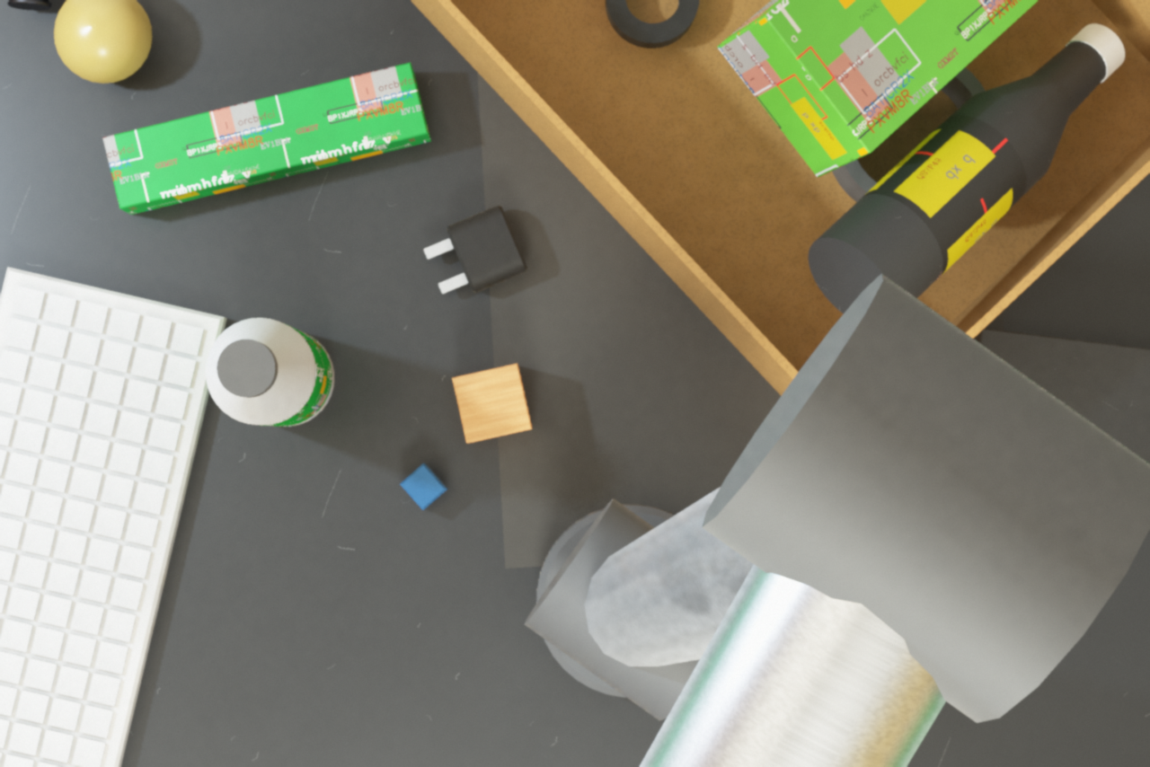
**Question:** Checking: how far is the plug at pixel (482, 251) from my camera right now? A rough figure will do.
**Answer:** Measured from the camera, the plug at pixel (482, 251) is 1.3 m away.

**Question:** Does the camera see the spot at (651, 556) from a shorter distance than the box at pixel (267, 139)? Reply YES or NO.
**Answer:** YES

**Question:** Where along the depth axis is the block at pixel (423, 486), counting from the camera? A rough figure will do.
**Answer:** In this image, the depth of the block at pixel (423, 486) is roughly 1.3 m.

